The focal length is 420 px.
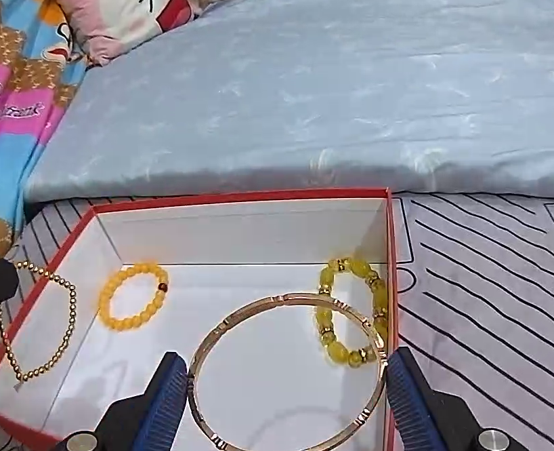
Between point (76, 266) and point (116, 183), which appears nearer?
point (76, 266)

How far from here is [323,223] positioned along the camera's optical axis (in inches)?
11.09

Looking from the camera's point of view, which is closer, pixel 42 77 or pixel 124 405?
pixel 124 405

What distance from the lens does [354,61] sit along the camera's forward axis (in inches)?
20.93

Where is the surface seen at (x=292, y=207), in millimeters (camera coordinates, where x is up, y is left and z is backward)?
(12, -10, -280)

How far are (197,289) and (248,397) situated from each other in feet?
0.341

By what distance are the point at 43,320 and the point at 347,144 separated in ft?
0.934

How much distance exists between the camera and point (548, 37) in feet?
1.856

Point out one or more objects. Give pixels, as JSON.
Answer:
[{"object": "gold bangle", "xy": [289, 378]}, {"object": "gold bead bracelet", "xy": [42, 327]}]

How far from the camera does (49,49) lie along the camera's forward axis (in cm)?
68.4

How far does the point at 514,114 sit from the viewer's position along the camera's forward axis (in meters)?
0.371

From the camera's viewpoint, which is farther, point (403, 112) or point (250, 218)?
point (403, 112)

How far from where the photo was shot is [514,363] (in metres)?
0.210

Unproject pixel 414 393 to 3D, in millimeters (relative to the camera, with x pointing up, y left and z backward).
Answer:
(-40, -33, -92)

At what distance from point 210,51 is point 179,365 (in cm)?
67.8

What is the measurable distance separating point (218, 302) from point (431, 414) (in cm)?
22.7

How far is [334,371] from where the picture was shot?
236 mm

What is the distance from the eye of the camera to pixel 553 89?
0.409 m
